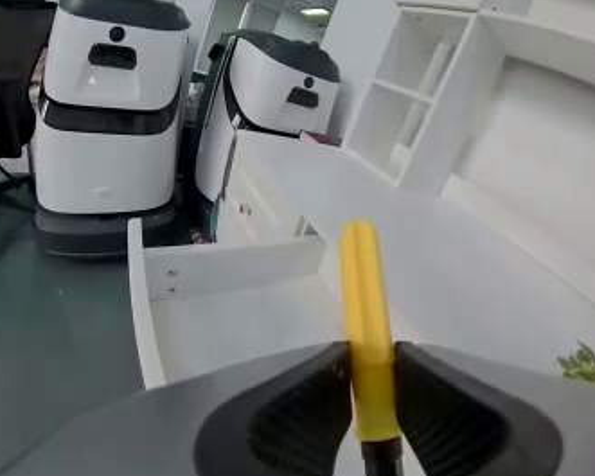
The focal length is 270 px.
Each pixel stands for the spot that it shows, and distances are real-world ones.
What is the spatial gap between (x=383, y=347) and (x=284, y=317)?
0.321 meters

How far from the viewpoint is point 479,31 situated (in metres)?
0.453

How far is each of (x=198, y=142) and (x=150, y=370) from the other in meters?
1.378

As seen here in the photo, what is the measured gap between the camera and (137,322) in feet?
0.759

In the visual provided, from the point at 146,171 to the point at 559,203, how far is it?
1453 millimetres

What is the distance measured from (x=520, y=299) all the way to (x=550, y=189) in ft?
1.407

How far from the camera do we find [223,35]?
1212mm

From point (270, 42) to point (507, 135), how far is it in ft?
3.337

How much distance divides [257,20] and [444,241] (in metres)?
6.521

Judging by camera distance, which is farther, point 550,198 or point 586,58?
point 550,198

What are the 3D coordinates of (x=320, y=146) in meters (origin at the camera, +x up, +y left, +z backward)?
(0.291, -0.067, -0.833)

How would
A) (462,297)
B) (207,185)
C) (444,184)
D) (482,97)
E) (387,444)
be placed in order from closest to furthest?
(387,444), (462,297), (482,97), (444,184), (207,185)

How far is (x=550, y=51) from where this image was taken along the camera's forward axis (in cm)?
37.2

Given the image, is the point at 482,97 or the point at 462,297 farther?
the point at 482,97

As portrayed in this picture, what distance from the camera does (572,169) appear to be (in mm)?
478

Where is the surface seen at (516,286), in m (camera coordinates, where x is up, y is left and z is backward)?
(-0.104, -0.412, -0.410)

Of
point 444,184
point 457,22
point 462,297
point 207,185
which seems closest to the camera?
point 462,297

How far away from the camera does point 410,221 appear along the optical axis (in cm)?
53.4

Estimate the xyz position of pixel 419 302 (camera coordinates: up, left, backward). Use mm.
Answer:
(-86, -151, -317)

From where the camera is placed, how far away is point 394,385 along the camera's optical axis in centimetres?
9.6

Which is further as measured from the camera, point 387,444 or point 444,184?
point 444,184

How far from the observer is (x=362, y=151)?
86.5 cm

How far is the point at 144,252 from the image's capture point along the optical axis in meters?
0.332
